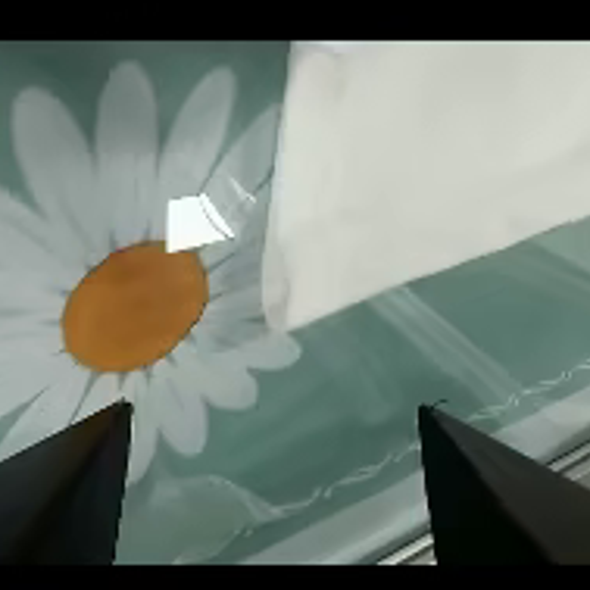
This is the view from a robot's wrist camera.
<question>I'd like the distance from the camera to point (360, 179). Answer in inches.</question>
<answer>8.2 in</answer>
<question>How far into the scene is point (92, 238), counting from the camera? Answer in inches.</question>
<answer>6.7 in</answer>
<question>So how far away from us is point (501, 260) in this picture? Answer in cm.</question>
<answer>27.0 cm</answer>
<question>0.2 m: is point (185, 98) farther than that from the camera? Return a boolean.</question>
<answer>false</answer>
